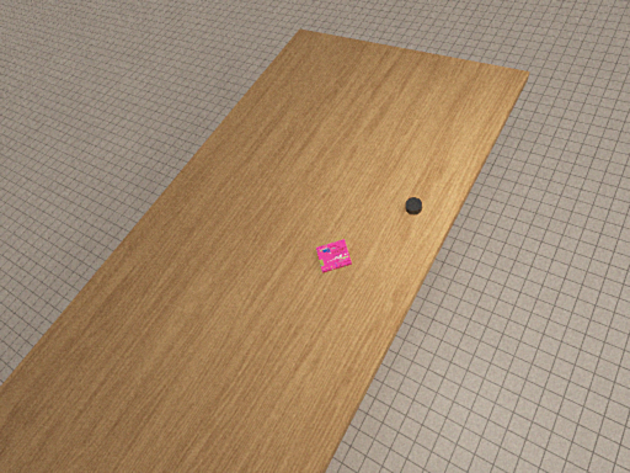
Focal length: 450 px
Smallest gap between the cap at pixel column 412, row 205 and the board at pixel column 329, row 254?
6.0 inches
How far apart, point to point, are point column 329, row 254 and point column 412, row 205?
8.4 inches
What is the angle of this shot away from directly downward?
34°
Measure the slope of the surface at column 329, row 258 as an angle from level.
6°
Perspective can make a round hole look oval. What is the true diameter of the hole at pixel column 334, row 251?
1.2 inches
